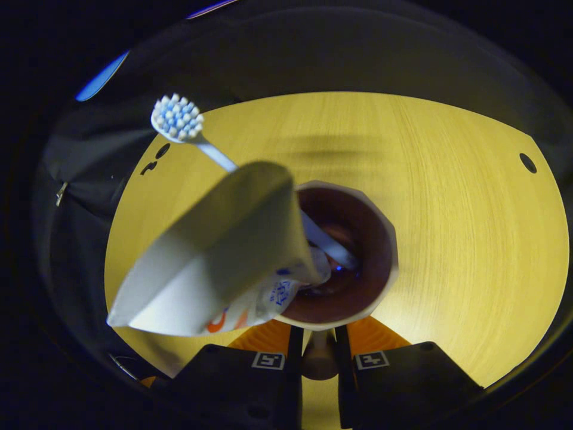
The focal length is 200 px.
camera range to the spot at pixel (298, 146): 267mm.
camera range to the spot at pixel (240, 165): 287mm.
camera range to the spot at pixel (379, 127): 241mm.
